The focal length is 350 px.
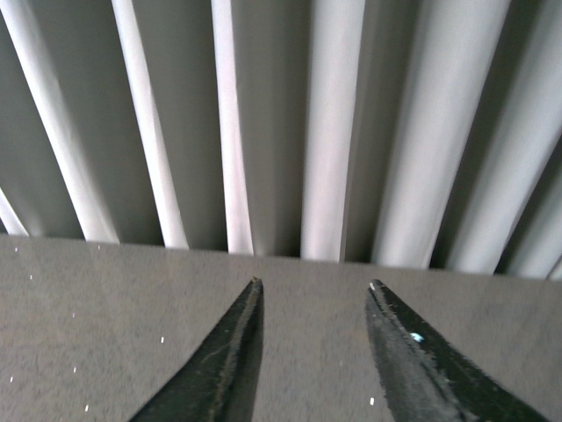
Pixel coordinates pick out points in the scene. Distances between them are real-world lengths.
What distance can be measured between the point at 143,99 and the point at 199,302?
29.6 cm

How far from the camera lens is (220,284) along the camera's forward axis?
1.752 feet

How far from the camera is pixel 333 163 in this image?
19.72 inches

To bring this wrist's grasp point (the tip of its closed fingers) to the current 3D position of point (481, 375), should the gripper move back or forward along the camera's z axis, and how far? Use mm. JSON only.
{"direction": "back", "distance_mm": 38}

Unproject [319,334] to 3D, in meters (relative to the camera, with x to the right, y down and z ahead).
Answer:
(0.051, 0.154, 0.455)

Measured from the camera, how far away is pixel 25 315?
1.561ft

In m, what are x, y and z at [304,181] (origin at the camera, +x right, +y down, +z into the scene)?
(0.039, -0.056, 0.570)

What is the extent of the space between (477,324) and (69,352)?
53.2cm

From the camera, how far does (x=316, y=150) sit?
0.50m

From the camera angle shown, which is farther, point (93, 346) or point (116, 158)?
point (116, 158)

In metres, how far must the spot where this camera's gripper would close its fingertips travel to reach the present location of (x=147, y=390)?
0.37

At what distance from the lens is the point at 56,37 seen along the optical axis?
446 mm

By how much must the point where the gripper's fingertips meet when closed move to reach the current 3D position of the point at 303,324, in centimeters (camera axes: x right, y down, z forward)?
(2.2, 12.5, 36.8)

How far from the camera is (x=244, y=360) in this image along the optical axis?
0.07 meters

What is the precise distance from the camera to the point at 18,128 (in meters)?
0.56

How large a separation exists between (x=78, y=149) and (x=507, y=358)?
66.4 centimetres

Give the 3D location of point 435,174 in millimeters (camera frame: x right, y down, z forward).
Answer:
(217, -58, 488)

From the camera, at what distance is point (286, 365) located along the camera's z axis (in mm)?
416

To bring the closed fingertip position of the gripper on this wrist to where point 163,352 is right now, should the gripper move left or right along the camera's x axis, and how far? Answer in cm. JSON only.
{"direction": "left", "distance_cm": 15.2}

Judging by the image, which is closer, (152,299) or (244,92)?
(244,92)

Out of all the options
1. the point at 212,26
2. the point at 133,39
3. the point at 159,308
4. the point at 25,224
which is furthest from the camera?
the point at 25,224

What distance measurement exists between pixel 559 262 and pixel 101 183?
75.5 centimetres

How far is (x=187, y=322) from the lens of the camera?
468mm

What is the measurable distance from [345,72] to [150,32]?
0.24 metres

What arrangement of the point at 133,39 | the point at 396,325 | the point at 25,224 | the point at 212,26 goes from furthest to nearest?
1. the point at 25,224
2. the point at 212,26
3. the point at 133,39
4. the point at 396,325

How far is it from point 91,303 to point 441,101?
0.54m
